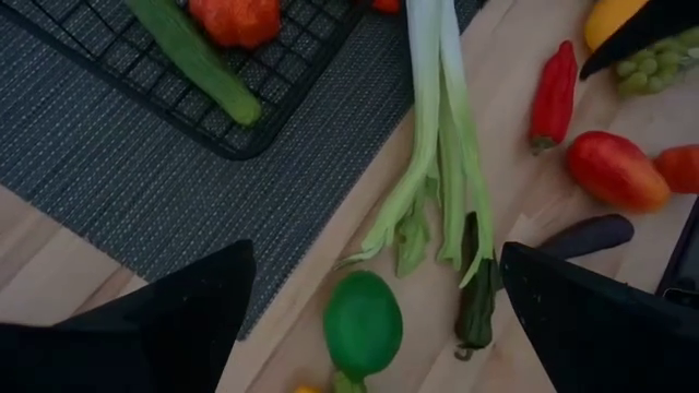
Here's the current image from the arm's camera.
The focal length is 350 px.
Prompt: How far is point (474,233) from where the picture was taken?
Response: Looks like 35.4 centimeters.

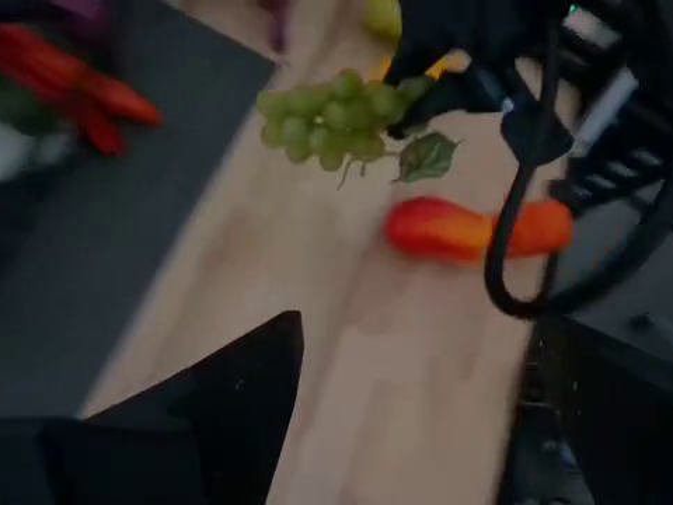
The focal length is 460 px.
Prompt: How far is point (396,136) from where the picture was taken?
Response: Looks like 33.0 centimeters.

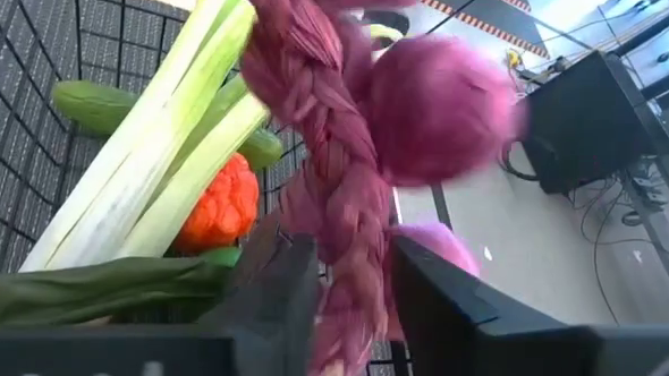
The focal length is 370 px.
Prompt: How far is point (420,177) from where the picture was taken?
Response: Looks like 10.5 centimeters.

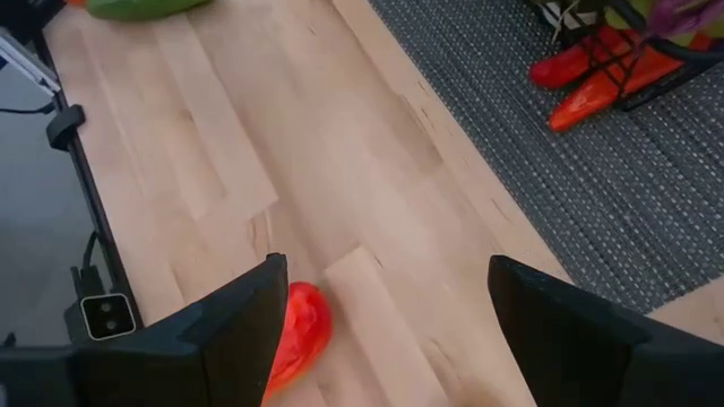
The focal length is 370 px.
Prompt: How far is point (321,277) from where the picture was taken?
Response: Looks like 31.5 centimeters.

